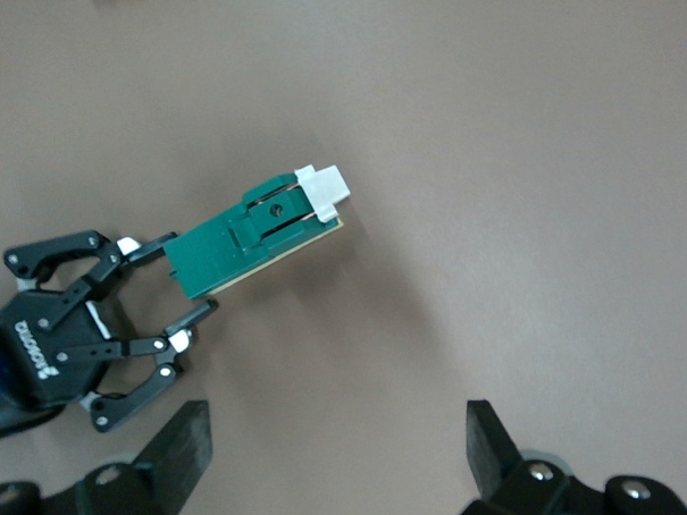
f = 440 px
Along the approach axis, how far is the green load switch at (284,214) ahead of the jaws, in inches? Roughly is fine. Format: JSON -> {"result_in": 5}
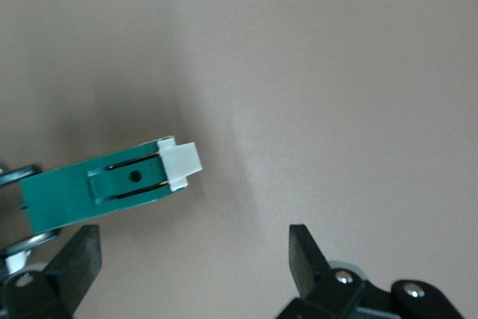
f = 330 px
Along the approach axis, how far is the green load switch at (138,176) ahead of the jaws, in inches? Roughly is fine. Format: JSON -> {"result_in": 3}
